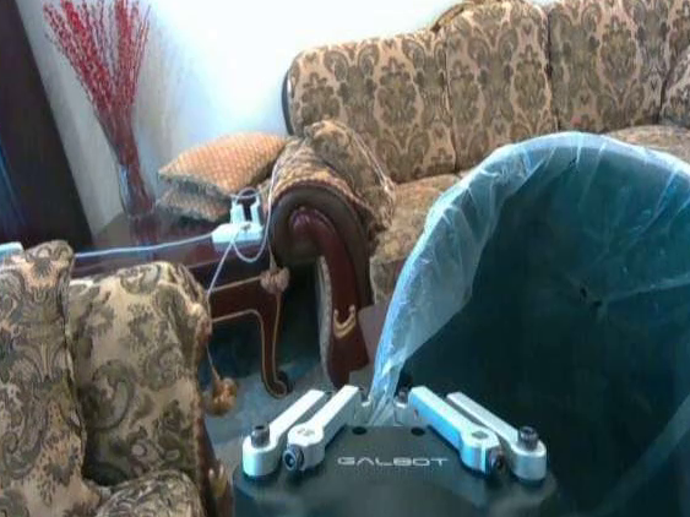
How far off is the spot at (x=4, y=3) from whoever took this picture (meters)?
Looks like 1.73 meters.
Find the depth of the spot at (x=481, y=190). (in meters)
Somewhere near 0.22 meters.
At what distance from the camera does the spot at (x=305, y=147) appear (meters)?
Estimated at 1.49 meters.
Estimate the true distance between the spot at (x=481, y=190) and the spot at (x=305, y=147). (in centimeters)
Somewhere around 131 centimeters.
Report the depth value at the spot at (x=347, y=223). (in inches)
Its depth is about 52 inches.
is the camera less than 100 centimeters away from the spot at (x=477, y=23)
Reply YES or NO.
NO
